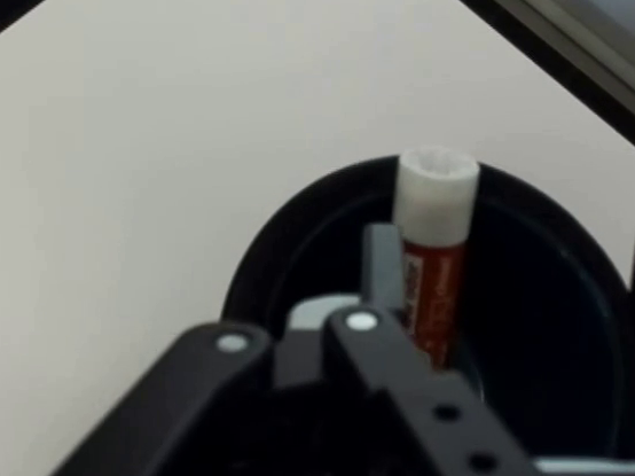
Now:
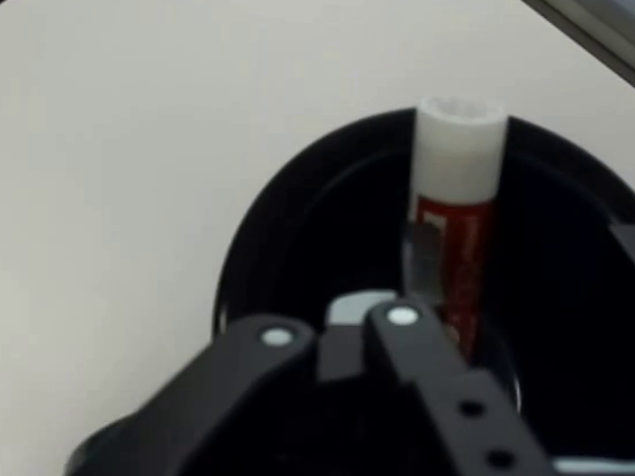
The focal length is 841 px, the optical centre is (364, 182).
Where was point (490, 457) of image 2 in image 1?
on the gripper
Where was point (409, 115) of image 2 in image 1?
[392, 164]
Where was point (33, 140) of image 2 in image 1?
[38, 163]
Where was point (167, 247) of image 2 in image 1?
[163, 265]
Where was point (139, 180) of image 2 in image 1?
[137, 202]
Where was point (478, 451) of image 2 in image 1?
on the gripper
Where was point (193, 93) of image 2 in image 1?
[188, 119]
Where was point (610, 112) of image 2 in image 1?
[575, 141]
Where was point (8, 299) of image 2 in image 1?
[16, 314]
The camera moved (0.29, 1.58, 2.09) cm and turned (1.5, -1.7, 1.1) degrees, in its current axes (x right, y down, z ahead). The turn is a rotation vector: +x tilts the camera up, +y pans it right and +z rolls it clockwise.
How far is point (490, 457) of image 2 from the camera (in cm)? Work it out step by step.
In image 1: it moves with the camera, so can't triangulate
Depth ≈ 8.9 cm
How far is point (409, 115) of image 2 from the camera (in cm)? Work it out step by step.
In image 1: (392, 164)
Lens distortion: small
Without the rotation = (392, 164) rotated by (-1.5, 1.7, -1.1) degrees = (417, 185)
Parallax in y = 185 - 115 = 70 px
Pixels from centre = 185 - 182 = 3 px
Depth = (focal length · move down - pixels from centre · move ahead) / parallax = (841 · 1.58 - 3 · 2.09) / 70 = (1328.78 - 6.27) / 70 = 1322.51 / 70 = 18.9 cm
